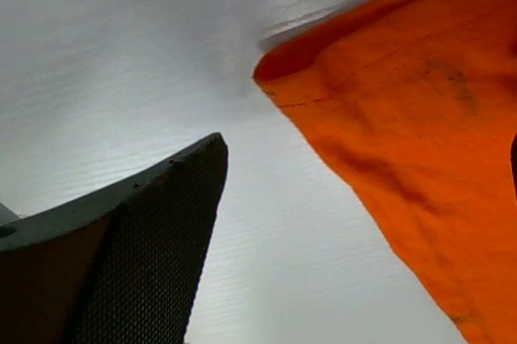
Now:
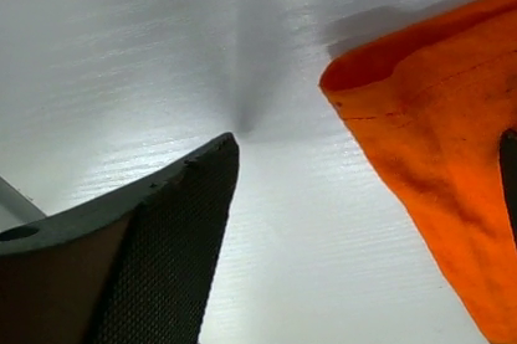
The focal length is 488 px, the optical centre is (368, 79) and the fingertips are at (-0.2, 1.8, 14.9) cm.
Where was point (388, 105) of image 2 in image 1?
[315, 92]
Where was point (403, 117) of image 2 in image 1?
[332, 102]
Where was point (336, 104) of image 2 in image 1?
[269, 94]
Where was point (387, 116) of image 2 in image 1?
[316, 101]
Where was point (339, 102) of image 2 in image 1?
[272, 91]
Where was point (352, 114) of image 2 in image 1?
[285, 102]
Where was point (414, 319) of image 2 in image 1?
[375, 298]
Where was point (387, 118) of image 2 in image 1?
[316, 104]
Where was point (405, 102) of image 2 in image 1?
[331, 88]
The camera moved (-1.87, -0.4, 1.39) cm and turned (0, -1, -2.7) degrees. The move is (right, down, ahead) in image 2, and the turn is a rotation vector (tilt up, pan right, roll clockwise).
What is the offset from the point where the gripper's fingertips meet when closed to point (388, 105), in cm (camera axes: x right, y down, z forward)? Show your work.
Same point in image 1: (315, 92)
Lens distortion: small
Corrected for the turn = (315, 92) rotated by (0, 1, 2.7) degrees = (323, 90)
Shift in x = 323 - 388 = -65 px
Pixels from centre = 323 - 368 = -45 px
Depth = (focal length * move right - pixels from centre * move ahead) / shift = (488 * (-1.87) - (-45) * 1.39) / (-65) = (-912.56 - (-62.55)) / (-65) = -850.01 / (-65) = 13.1 cm
Right of the camera = (x - centre x) * depth / focal length = (388 - 368) * 13.1 / 488 = 0.5 cm
Down from the camera = (y - centre y) * depth / focal length = (105 - 79) * 13.1 / 488 = 0.7 cm
From the fingertips = (right, down, depth) - fingertips = (0.5, 0.7, 13.1) - (-0.2, 1.8, 14.9) = (0.7, -1.1, -1.8) cm
Would closing now pinch that exact spot? no
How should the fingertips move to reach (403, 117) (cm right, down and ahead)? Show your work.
Same point in image 1: (332, 102)
Lens distortion: small
Corrected for the turn = (332, 102) rotated by (0, 1, 2.7) degrees = (340, 100)
Shift in x = 340 - 403 = -63 px
Pixels from centre = 340 - 368 = -28 px
Depth = (focal length * move right - pixels from centre * move ahead) / shift = (488 * (-1.87) - (-28) * 1.39) / (-63) = (-912.56 - (-38.92)) / (-63) = -873.64 / (-63) = 13.9 cm
Right of the camera = (x - centre x) * depth / focal length = (403 - 368) * 13.9 / 488 = 1.0 cm
Down from the camera = (y - centre y) * depth / focal length = (117 - 79) * 13.9 / 488 = 1.1 cm
From the fingertips = (right, down, depth) - fingertips = (1.0, 1.1, 13.9) - (-0.2, 1.8, 14.9) = (1.2, -0.7, -1.0) cm
Would closing now pinch that exact spot? maybe
